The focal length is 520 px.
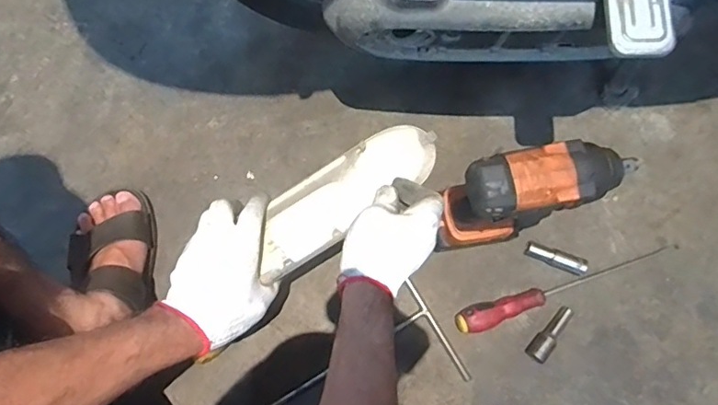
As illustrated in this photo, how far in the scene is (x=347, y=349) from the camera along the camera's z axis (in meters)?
0.418

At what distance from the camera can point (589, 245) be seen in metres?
0.709

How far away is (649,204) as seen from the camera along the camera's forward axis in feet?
2.376

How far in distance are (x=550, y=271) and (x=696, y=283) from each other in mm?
197

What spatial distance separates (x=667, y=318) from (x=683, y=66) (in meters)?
0.355

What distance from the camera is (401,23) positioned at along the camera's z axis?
0.452 meters

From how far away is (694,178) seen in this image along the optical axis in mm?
739

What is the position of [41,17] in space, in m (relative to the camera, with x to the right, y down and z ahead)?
(-0.469, -0.273, 0.733)

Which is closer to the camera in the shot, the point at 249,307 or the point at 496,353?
the point at 249,307

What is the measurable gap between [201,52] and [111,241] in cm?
29.8

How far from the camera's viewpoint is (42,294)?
47.9 cm

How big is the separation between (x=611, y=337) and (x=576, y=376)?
0.069 m

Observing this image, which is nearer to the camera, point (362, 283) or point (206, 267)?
point (362, 283)

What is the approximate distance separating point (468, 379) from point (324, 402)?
317 millimetres

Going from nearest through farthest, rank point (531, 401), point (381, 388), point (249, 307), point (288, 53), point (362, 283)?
point (381, 388), point (362, 283), point (249, 307), point (531, 401), point (288, 53)

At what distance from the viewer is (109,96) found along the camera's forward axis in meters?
0.715

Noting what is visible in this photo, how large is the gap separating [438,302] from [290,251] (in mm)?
246

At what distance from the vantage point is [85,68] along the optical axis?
2.376 feet

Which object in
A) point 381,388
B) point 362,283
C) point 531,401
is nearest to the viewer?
point 381,388

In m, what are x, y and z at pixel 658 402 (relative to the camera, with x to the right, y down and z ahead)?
(0.378, 0.252, 0.682)

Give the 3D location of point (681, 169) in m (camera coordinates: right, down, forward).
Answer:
(0.446, -0.046, 0.739)

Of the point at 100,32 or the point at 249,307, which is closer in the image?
the point at 249,307

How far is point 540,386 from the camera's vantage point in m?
0.668
